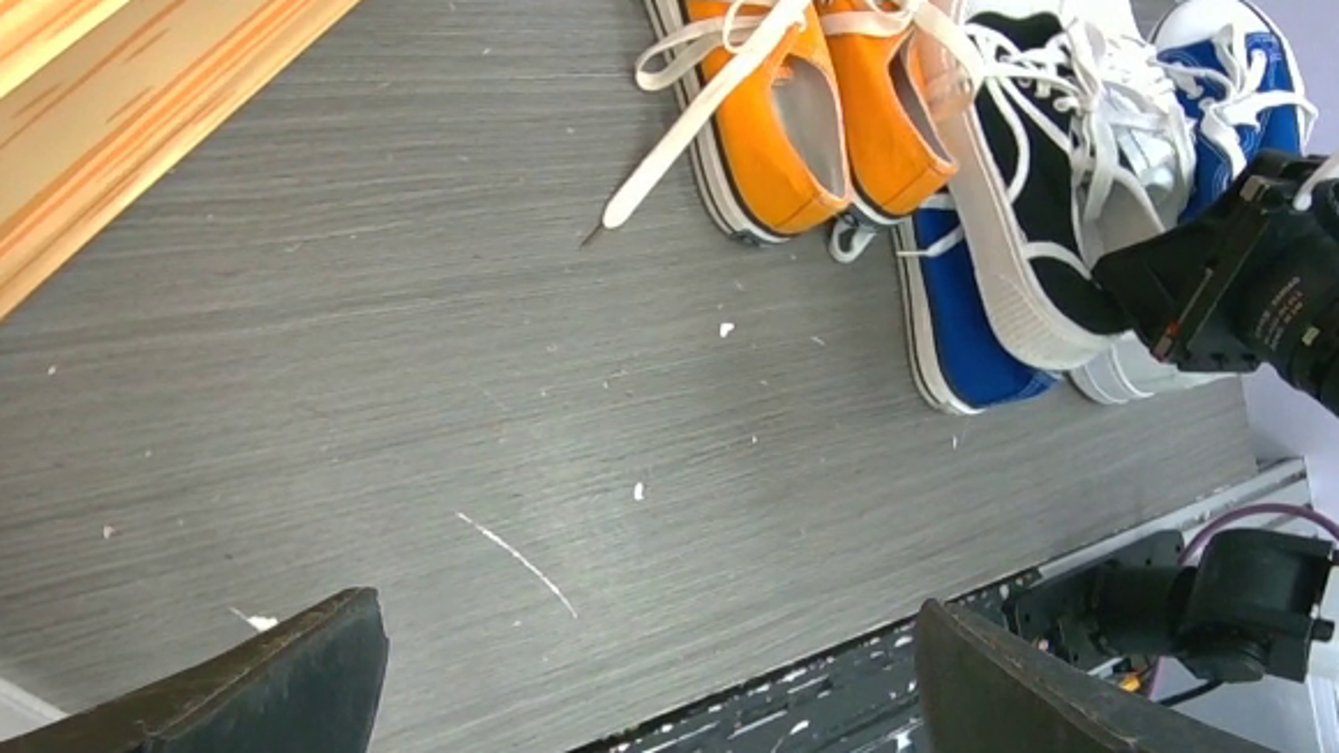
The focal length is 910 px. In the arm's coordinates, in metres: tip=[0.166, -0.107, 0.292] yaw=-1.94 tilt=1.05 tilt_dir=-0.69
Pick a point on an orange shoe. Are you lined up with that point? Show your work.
Orange shoe: at (744, 56)
Spot straight below the gripper: (337, 587)
Offset right in the picture ≈ 0.175 m
Offset up in the picture ≈ 0.268 m
Picture right, in the arm's axes = (cos(yaw), sin(yaw)) = (cos(-1.94), sin(-1.94)) = (-0.361, -0.933)
Picture up, in the arm's axes = (-sin(yaw), cos(yaw)) = (0.933, -0.361)
Move = offset right × picture right + offset up × picture up = 0.175 × (-0.361, -0.933) + 0.268 × (0.933, -0.361) = (0.187, -0.260) m
New position = tip + move = (0.166, -0.107) + (0.187, -0.260) = (0.353, -0.367) m
Distance to move = √(0.187² + (-0.260)²) = 0.320 m
Lined up (within 0.02 m)? 0.320 ≥ 0.02, so no
